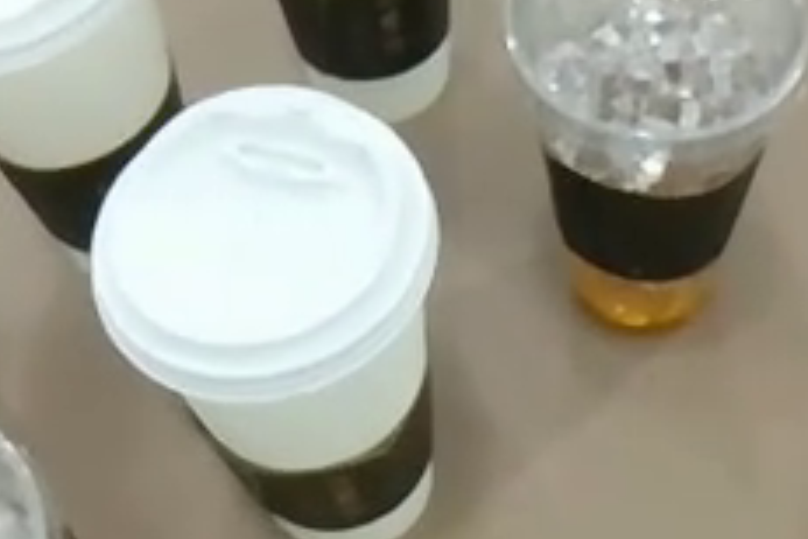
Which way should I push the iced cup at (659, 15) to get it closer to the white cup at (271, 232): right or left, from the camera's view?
left
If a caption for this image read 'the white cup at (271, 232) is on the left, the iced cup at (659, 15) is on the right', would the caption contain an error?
no
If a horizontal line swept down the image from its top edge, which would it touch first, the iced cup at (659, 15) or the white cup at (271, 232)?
the iced cup
